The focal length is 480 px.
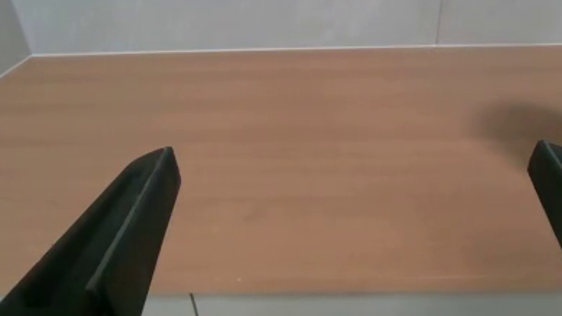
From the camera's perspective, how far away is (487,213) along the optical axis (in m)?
0.42

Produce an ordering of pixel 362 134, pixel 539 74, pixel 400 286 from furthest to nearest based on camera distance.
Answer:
pixel 539 74 > pixel 362 134 > pixel 400 286

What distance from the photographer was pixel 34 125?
64.2 cm

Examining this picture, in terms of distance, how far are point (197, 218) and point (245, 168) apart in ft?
0.30

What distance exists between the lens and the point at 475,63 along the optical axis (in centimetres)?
76.4

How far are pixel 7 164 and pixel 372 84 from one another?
48.3 centimetres

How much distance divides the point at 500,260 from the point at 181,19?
0.68m

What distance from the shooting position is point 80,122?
2.110ft

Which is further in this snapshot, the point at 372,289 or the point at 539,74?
the point at 539,74

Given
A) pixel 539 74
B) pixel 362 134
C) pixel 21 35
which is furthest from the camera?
pixel 21 35

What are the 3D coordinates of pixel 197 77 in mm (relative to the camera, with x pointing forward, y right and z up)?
(766, -130, 127)

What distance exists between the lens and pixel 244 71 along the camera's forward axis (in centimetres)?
77.5

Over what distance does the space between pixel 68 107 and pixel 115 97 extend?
0.06 metres

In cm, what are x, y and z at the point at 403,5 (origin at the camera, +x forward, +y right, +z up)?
(80.7, 21.3, 26.5)

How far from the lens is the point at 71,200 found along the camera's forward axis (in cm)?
48.2

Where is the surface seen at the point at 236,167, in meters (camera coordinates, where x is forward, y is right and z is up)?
(0.518, -0.047, -0.010)

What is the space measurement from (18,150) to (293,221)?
14.39 inches

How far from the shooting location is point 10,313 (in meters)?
0.08

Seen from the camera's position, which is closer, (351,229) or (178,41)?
(351,229)

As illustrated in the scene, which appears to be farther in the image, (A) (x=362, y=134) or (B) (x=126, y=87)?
(B) (x=126, y=87)

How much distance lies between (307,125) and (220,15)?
35.0 centimetres

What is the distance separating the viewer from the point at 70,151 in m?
0.57

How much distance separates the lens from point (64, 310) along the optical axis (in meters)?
0.08
